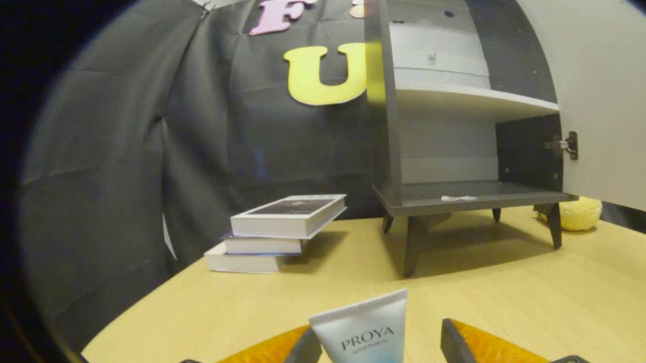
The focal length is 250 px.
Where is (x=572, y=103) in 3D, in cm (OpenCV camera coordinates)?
(44.0, -20.0, 25.3)

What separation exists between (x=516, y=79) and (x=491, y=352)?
0.697 meters

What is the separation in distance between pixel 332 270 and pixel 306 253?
0.120 m

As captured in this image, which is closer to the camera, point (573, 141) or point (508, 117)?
point (573, 141)

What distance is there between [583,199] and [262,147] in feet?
3.337

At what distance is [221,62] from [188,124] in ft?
1.065

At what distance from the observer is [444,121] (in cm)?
59.1

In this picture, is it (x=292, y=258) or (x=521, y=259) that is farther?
(x=292, y=258)

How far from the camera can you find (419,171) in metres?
0.605

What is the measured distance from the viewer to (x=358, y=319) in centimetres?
10.4

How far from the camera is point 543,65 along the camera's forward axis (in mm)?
316

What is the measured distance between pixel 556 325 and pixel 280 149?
0.888 meters

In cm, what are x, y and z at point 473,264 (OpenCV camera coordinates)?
(27.8, 17.3, 36.8)

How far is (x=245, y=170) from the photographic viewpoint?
0.856m

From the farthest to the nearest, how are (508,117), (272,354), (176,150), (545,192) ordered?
(176,150)
(508,117)
(545,192)
(272,354)

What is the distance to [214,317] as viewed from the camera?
0.291 m

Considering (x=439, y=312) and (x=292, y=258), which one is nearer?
(x=439, y=312)

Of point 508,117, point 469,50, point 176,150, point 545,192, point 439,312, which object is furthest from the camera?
point 176,150

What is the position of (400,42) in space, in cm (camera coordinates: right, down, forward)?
(20.0, -50.2, 61.8)

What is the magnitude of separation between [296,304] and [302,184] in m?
0.558

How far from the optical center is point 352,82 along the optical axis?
81.8 centimetres

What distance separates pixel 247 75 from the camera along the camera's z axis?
0.859 meters

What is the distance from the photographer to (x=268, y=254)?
1.494 ft
